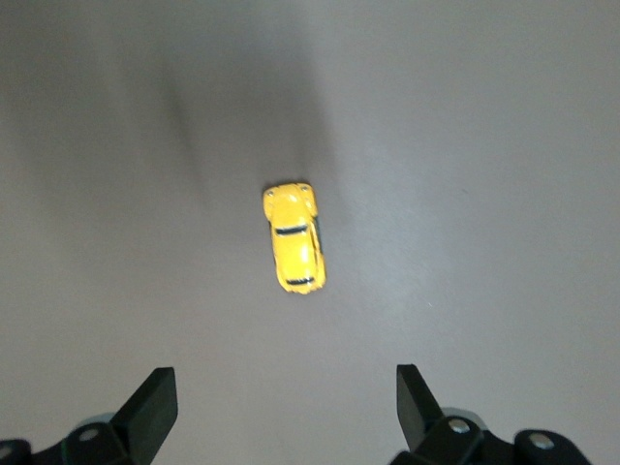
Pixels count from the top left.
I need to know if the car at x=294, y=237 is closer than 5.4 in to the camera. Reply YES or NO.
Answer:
NO
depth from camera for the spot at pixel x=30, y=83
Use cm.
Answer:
That's 33.1 cm.
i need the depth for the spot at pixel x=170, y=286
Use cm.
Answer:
Around 37.3 cm.
